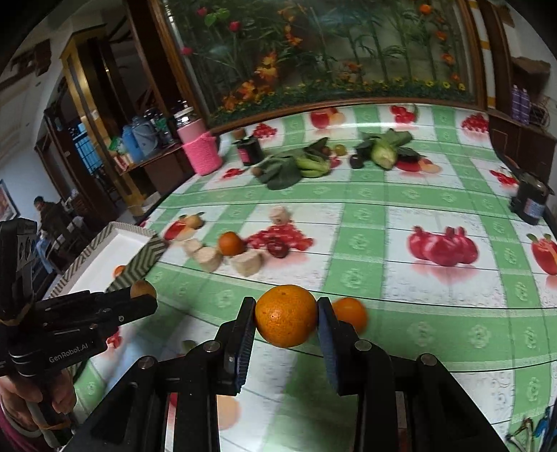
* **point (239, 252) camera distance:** 25.9 centimeters
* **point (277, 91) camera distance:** 116.6 centimeters
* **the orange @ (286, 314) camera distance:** 10.0 centimeters
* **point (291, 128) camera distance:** 55.7 centimeters
